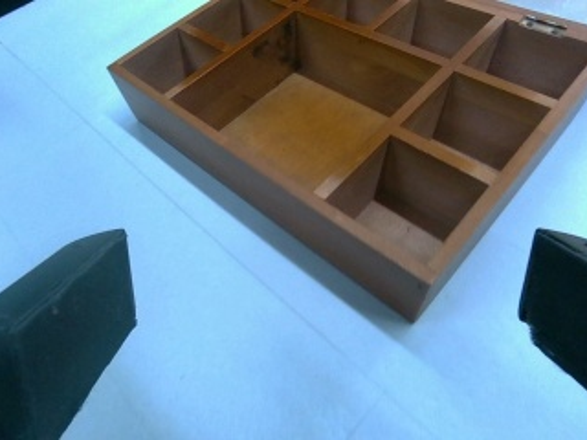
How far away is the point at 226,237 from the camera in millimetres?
245

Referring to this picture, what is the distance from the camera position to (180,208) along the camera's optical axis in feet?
0.860

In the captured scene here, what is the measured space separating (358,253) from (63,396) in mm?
143

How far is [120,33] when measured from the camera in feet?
1.279

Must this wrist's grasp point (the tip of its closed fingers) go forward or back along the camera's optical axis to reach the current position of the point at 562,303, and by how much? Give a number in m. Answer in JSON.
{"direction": "back", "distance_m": 0.032}

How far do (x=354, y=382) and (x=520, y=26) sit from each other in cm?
23.5

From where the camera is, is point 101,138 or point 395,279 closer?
point 395,279

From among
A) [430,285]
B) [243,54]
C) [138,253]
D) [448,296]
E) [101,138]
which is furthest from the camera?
[101,138]

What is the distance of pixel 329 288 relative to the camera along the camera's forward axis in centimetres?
21.9

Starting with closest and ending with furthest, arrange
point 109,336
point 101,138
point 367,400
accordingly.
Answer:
point 109,336
point 367,400
point 101,138

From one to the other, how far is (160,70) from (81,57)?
0.424ft

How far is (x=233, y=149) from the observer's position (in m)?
0.216

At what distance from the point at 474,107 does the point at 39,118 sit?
1.105 ft

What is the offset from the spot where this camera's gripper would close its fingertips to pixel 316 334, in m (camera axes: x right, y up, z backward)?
(0.004, -0.051, -0.094)

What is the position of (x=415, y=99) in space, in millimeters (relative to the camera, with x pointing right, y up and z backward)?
(67, 66, -220)

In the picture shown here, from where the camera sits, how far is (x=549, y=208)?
0.232 meters

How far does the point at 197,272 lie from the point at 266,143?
0.105 metres

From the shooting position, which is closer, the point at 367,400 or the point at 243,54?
the point at 367,400

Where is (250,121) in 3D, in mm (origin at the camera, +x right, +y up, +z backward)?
(-32, 73, -296)

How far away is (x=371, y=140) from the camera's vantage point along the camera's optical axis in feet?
0.681

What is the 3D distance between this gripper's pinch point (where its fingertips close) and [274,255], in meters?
0.124

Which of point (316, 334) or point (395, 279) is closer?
point (395, 279)

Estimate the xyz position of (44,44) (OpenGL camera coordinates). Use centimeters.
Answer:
(-24.9, 17.6, -39.3)

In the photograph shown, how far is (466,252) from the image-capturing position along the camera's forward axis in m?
0.204

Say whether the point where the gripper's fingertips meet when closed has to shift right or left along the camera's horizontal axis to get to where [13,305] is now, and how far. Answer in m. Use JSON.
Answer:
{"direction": "left", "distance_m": 0.050}

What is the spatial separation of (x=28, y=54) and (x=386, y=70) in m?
0.351

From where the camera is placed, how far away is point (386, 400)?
186 millimetres
